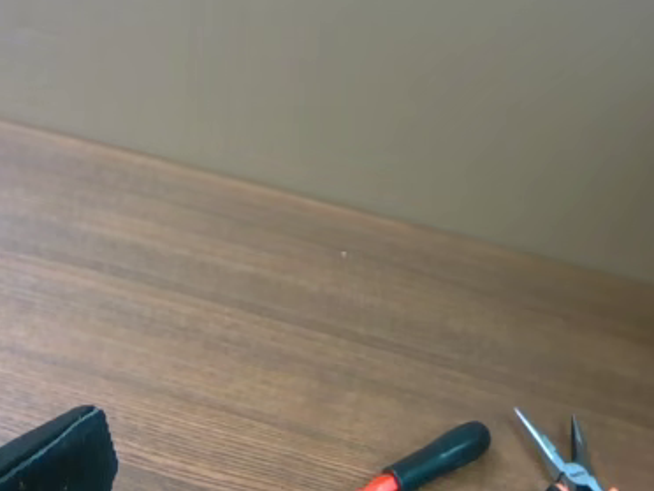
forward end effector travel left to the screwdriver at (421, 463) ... 6.4 inches
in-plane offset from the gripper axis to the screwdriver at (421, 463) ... 0.7 inches right, 7.0 inches down
